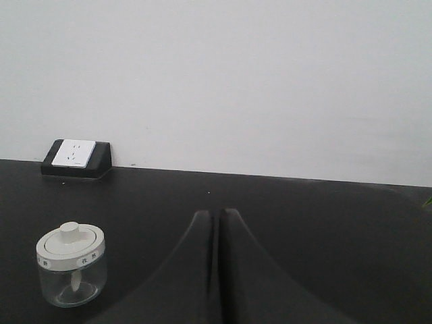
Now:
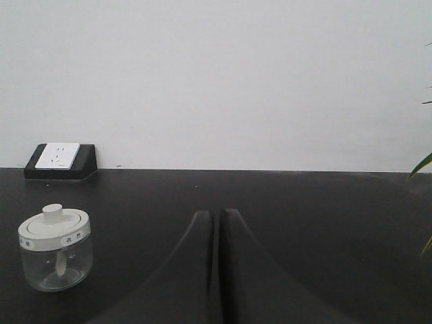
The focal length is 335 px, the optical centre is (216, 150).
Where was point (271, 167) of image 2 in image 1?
[285, 173]
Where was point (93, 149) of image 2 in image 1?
[108, 147]
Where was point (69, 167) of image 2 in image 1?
[84, 166]
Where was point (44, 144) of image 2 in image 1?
[61, 140]
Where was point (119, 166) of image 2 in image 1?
[133, 165]
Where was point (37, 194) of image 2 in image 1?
[53, 193]
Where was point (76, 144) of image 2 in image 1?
[92, 142]
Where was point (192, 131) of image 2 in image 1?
[207, 134]
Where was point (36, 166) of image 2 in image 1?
[53, 163]
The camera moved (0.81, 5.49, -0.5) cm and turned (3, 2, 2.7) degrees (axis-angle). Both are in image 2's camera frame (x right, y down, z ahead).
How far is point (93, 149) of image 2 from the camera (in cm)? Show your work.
Same point in image 1: (108, 147)
Lens distortion: small
Without the rotation = (108, 147) rotated by (-3, -2, -2.7) degrees = (95, 170)
Disparity in y = 170 − 149 = 21 px
Pixels from centre = 170 − 150 = 20 px
Depth = (focal length × move down − pixels from centre × move ahead) / disparity = (335 × 5.49 − 20 × (-0.5)) / 21 = (1839.15 − (-10)) / 21 = 1849.15 / 21 = 88.1 cm
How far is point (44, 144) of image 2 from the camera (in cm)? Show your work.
Same point in image 1: (61, 140)
Lens distortion: small
Without the rotation = (61, 140) rotated by (-3, -2, -2.7) degrees = (47, 165)
Disparity in y = 165 − 144 = 21 px
Pixels from centre = 165 − 150 = 15 px
Depth = (focal length × move down − pixels from centre × move ahead) / disparity = (335 × 5.49 − 15 × (-0.5)) / 21 = (1839.15 − (-7.5)) / 21 = 1846.65 / 21 = 87.9 cm
